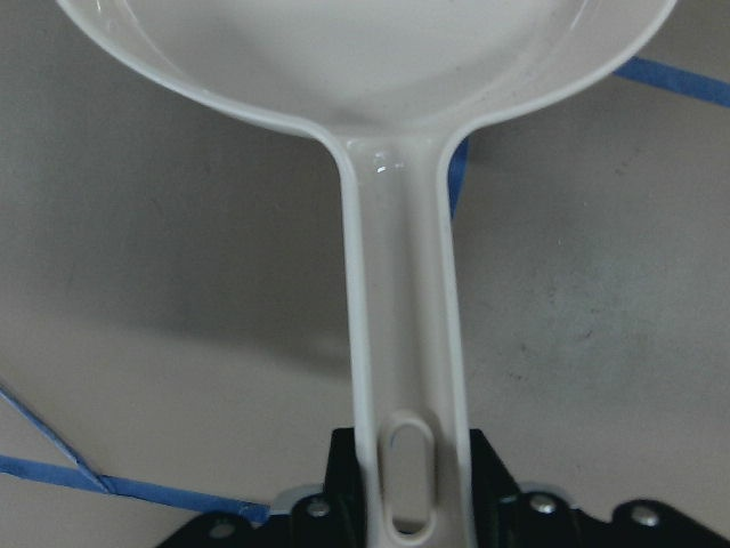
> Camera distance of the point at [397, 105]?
8.2 in
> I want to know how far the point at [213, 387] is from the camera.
9.5 in
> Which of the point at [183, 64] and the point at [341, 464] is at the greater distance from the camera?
the point at [183, 64]
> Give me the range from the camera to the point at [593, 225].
9.4 in
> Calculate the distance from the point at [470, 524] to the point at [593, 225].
6.1 in
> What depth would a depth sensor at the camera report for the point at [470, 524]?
5.3 in
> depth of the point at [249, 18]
7.9 in
